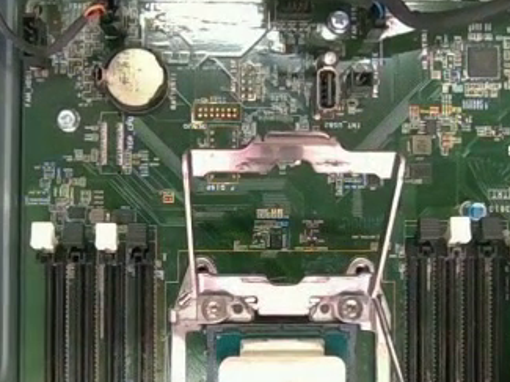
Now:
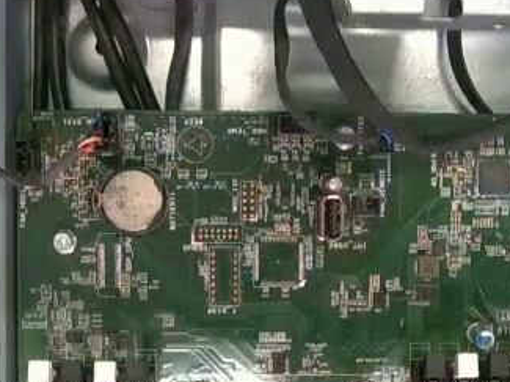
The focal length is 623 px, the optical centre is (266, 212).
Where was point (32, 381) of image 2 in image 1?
[34, 244]
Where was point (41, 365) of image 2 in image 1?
[44, 227]
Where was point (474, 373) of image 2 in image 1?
[467, 237]
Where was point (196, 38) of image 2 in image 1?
out of view
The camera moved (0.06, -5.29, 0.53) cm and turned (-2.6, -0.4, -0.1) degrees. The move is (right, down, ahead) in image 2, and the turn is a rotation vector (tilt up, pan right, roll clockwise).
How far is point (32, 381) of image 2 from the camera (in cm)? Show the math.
In image 1: (34, 244)
Lens distortion: small
With the camera's turn undone = (34, 244) rotated by (2.6, 0.4, 0.1) degrees = (39, 215)
Shift in y = 215 − 381 = -166 px
Pixels from centre = 215 − 212 = 3 px
Depth = (focal length × move down − pixels from centre × move ahead) / shift = (623 × (-5.29) − 3 × 0.53) / (-166) = (-3295.67 − 1.59) / (-166) = -3297.26 / (-166) = 19.9 cm
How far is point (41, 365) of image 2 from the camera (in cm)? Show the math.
In image 1: (44, 227)
Lens distortion: small
With the camera's turn undone = (44, 227) rotated by (2.6, 0.4, 0.1) degrees = (49, 198)
Shift in y = 198 − 365 = -167 px
Pixels from centre = 198 − 212 = -14 px
Depth = (focal length × move down − pixels from centre × move ahead) / shift = (623 × (-5.29) − (-14) × 0.53) / (-167) = (-3295.67 − (-7.42)) / (-167) = -3288.25 / (-167) = 19.7 cm
